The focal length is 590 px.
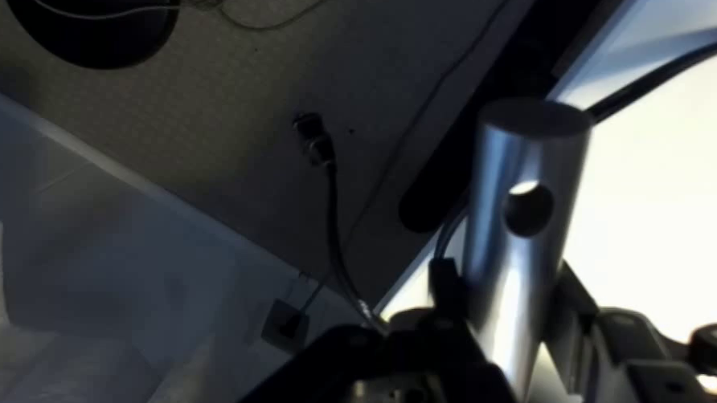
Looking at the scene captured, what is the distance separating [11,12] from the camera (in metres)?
1.033

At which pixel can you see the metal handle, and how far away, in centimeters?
(527, 179), 12.9 centimeters

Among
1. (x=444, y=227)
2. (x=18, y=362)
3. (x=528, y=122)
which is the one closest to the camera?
(x=528, y=122)

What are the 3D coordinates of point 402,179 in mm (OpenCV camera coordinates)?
(78, -38, 1042)

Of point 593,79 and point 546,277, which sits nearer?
point 546,277

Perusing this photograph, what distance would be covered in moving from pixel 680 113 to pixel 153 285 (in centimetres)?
82.8

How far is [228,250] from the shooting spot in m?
1.081

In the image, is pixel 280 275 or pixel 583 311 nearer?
pixel 583 311

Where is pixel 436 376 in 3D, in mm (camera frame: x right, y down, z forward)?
(14, 30, 100)

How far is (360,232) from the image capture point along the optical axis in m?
1.090

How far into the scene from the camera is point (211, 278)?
0.993m

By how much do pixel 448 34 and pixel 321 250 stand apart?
45.0 cm

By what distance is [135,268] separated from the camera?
91.9 centimetres

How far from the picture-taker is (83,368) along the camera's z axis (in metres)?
0.543

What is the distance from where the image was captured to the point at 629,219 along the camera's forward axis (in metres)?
0.243

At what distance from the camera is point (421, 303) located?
270mm

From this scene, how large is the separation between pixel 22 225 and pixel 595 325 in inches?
36.22

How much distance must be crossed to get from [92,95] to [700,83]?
40.98 inches
